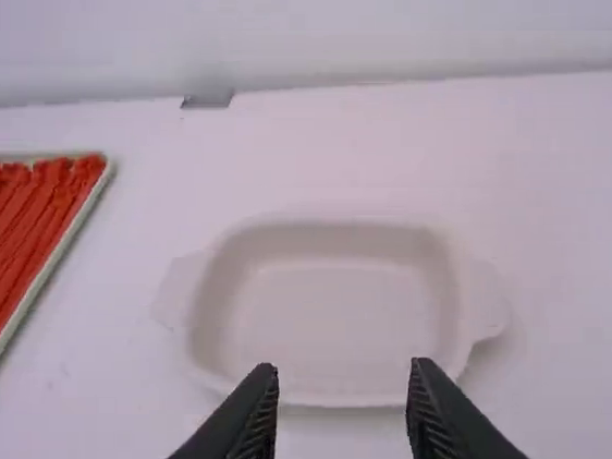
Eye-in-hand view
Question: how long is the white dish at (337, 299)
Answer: approx. 232 mm

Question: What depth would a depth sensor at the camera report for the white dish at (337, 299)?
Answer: approx. 330 mm

